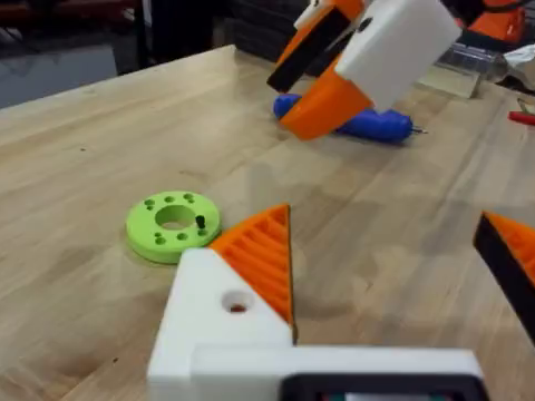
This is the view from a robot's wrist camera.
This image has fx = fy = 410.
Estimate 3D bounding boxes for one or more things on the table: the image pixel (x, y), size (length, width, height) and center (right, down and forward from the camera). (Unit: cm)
green plastic ring: [164, 225], [8.5, 8.4, 2.3], [-9.0, 2.7, 39.9] cm

